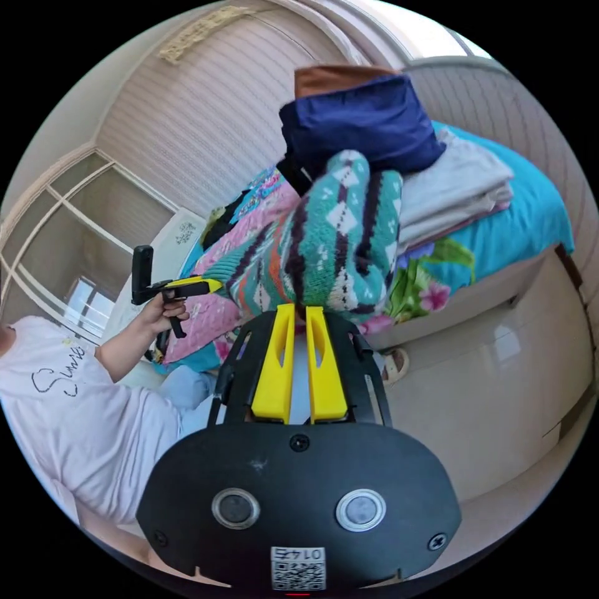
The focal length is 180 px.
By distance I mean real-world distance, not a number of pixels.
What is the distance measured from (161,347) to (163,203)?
1947 millimetres

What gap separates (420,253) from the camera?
300 millimetres

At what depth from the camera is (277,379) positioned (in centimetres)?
7.1

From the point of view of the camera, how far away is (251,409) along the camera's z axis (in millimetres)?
61

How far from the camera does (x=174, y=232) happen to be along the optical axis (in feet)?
5.528

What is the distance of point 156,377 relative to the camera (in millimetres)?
1276

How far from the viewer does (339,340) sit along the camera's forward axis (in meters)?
0.087

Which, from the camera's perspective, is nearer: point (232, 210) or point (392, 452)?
point (392, 452)

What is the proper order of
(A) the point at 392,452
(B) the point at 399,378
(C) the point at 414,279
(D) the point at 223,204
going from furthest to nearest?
(D) the point at 223,204 → (B) the point at 399,378 → (C) the point at 414,279 → (A) the point at 392,452

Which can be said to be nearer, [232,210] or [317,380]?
[317,380]

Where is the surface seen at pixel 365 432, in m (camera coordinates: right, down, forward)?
(0.021, 0.040, 0.045)

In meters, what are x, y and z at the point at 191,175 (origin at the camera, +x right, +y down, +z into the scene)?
(-1.266, -1.544, 1.511)

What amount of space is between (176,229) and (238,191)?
0.877 m

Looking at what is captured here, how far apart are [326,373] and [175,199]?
2.734 metres

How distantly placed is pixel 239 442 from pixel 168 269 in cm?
208.2

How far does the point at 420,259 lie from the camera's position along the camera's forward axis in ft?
0.991

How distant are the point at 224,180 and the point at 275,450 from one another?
2392mm

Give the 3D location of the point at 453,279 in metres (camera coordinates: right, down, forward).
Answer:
(0.308, -0.050, 0.263)

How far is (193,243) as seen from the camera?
1.853 m

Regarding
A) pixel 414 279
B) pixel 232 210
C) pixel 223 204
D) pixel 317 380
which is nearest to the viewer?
pixel 317 380

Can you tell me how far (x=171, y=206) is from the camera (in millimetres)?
1757

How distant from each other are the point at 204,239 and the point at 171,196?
3.527 feet

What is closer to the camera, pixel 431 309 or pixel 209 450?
pixel 209 450
